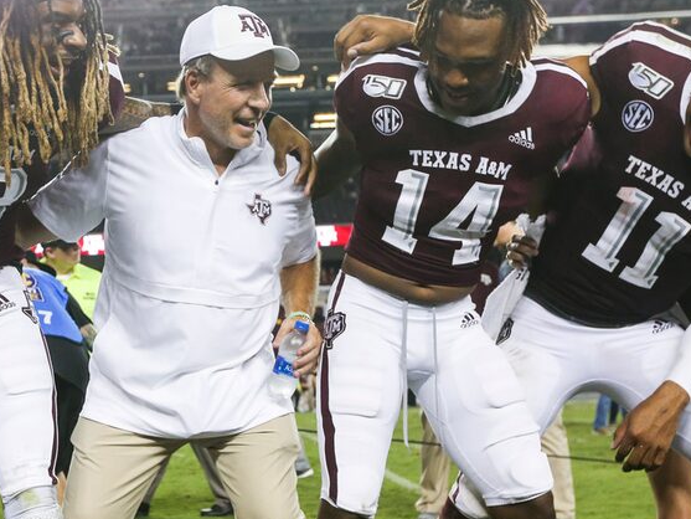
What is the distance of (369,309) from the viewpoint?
3.59 m

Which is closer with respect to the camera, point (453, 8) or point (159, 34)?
point (453, 8)

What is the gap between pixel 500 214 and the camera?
11.6 feet

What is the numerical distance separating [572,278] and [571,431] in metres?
9.73

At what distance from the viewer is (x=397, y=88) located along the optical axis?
3.43 meters

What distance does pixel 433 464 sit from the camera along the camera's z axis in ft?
22.4

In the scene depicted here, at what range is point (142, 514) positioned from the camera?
287 inches

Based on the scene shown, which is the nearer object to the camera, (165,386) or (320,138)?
(165,386)

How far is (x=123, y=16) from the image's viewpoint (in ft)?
104

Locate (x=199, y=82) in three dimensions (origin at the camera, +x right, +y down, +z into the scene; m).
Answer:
(-0.44, -0.53, 3.46)

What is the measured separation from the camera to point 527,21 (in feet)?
11.0

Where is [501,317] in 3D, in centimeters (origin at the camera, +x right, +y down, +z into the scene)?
(53, 19, 395)

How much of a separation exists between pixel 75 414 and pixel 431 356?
3063 millimetres

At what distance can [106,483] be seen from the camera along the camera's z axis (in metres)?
3.31

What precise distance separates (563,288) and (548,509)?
0.77 metres

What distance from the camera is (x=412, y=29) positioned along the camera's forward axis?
11.7ft

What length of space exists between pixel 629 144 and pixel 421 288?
78 cm

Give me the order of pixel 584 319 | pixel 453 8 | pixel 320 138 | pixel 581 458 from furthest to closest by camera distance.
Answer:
pixel 320 138 → pixel 581 458 → pixel 584 319 → pixel 453 8

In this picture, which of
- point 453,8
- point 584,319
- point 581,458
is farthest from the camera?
point 581,458

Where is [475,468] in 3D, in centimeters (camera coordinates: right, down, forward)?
(39, 62, 349)

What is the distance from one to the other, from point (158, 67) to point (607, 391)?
25.0 meters

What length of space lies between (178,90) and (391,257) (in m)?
0.84

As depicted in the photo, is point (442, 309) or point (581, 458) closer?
point (442, 309)
